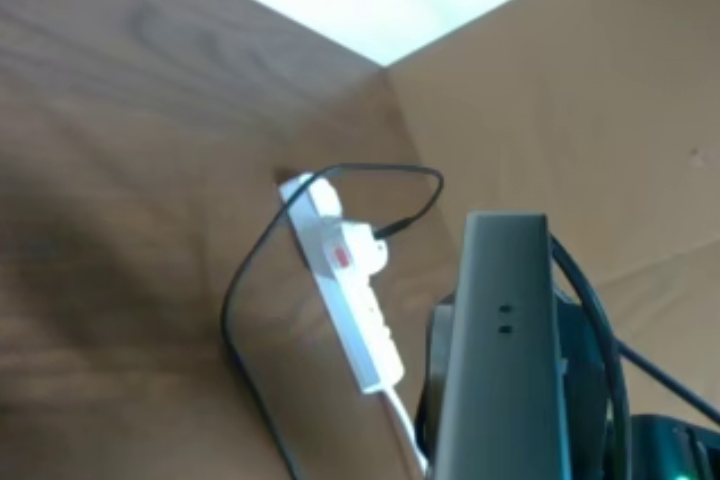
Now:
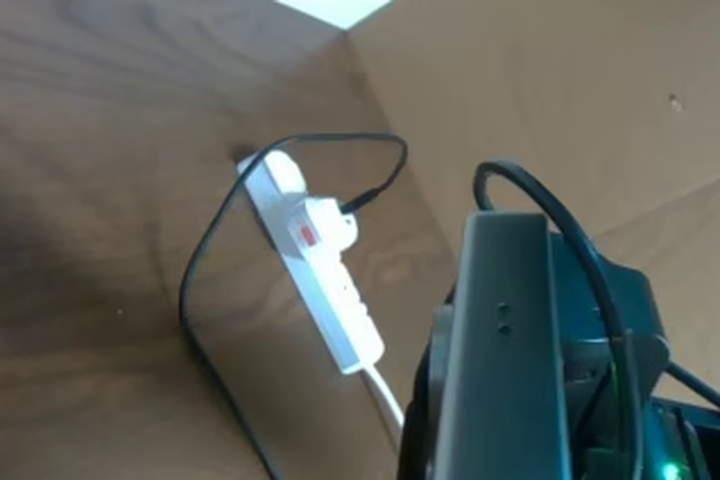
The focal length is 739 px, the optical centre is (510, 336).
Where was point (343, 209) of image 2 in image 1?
[376, 235]
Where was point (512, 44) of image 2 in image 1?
[544, 91]
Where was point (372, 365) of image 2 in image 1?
[391, 387]
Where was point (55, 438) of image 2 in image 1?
[102, 426]
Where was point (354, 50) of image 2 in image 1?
[392, 87]
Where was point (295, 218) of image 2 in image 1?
[330, 240]
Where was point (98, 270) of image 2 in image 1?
[150, 274]
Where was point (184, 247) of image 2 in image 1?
[230, 259]
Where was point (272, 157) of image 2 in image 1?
[315, 181]
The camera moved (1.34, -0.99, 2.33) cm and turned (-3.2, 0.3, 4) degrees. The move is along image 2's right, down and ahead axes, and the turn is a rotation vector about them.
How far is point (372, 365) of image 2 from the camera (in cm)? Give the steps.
In image 1: (391, 387)
Lens distortion: small
With the camera's turn undone = (391, 387) rotated by (3.2, -0.3, -4) degrees = (390, 354)
Shift in x = 390 - 372 = 18 px
Pixels from centre = 390 - 510 = -120 px
Depth = (focal length * move right - pixels from centre * move ahead) / shift = (739 * 1.34 - (-120) * 2.33) / 18 = (990.26 - (-279.6)) / 18 = 1269.86 / 18 = 70.5 cm
